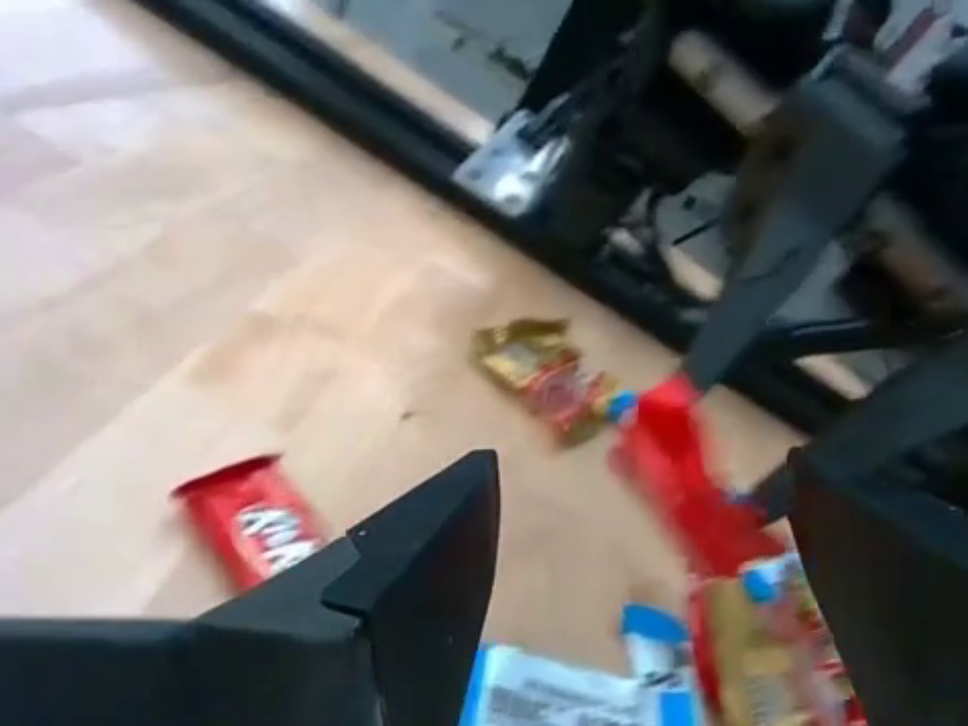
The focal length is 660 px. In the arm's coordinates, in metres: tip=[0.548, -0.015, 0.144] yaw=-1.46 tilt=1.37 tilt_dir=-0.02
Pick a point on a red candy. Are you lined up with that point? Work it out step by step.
Red candy: at (251, 511)
Spot straight below the gripper: below the image
Gap right in the image: about -0.056 m
Gap up in the image: about 0.068 m
Image right, in the arm's axes = (cos(yaw), sin(yaw)) = (cos(-1.46), sin(-1.46)) = (0.111, -0.994)
Image up, in the arm's axes = (-sin(yaw), cos(yaw)) = (0.994, 0.111)
Move = gap right * image right + gap up * image up = -0.056 * (0.111, -0.994) + 0.068 * (0.994, 0.111) = (0.061, 0.063) m
Target = tip + move = (0.548, -0.015) + (0.061, 0.063) = (0.609, 0.048) m
Length of the move = sqrt(0.061^2 + 0.063^2) = 0.088 m
Lined up (within 0.02 m)? 0.088 >= 0.02, so no
